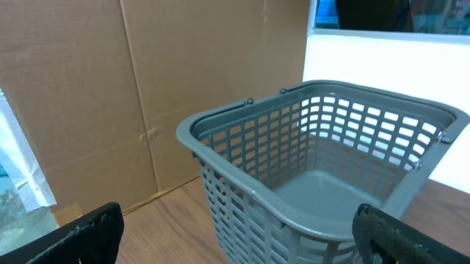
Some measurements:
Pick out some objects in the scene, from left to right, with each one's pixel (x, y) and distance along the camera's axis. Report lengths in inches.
1. brown cardboard sheet: [67, 72]; 15.6 in
2. brown cardboard sheet: [189, 57]; 21.2 in
3. gray plastic basket: [286, 175]; 23.8 in

